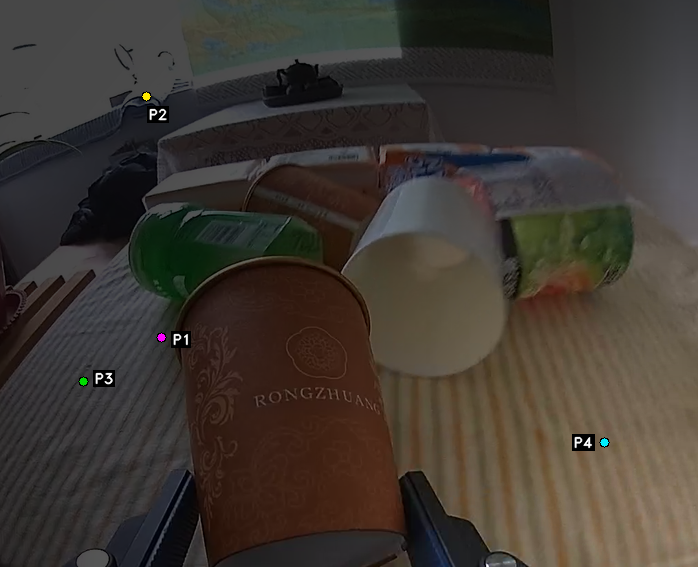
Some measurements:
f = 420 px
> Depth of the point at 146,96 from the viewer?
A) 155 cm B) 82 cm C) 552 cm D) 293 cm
A
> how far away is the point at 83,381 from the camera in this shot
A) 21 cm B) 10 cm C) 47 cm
A
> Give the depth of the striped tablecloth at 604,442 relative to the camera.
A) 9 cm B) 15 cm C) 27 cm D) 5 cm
B
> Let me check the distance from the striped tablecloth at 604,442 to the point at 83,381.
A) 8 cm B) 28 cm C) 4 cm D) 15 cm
B
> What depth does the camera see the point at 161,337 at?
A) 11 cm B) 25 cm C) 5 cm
B
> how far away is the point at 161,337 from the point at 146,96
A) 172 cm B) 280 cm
A
